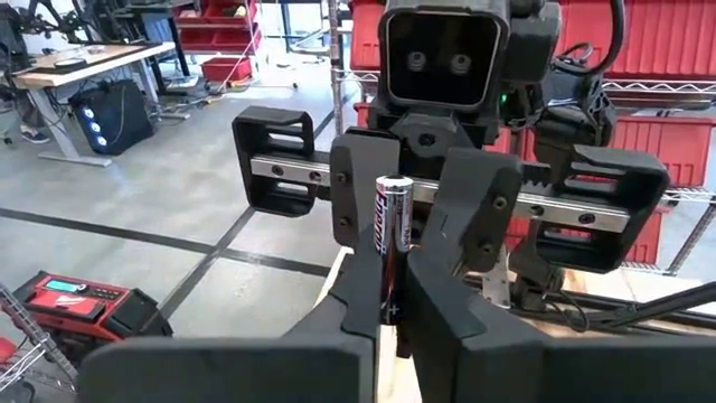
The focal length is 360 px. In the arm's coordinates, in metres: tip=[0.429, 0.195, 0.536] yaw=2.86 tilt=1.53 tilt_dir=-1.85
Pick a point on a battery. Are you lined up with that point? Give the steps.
Battery: pixel (391, 228)
Going straight down, the gripper lands at: (394, 268)
Error right in the image ≈ 0.000 m
Error up in the image ≈ 0.000 m
Image right, in the arm's axes = (cos(yaw), sin(yaw)) = (cos(2.86), sin(2.86)) = (-0.961, 0.278)
Image up, in the arm's axes = (-sin(yaw), cos(yaw)) = (-0.278, -0.961)
Move = error right · image right + error up · image up = 0.000 · (-0.961, 0.278) + 0.000 · (-0.278, -0.961) = (0.000, 0.000) m
New position = tip + move = (0.429, 0.195) + (0.000, 0.000) = (0.429, 0.195) m
Distance to move = √(0.000² + 0.000²) = 0.000 m
Lined up (within 0.02 m)? 0.000 < 0.02, so yes
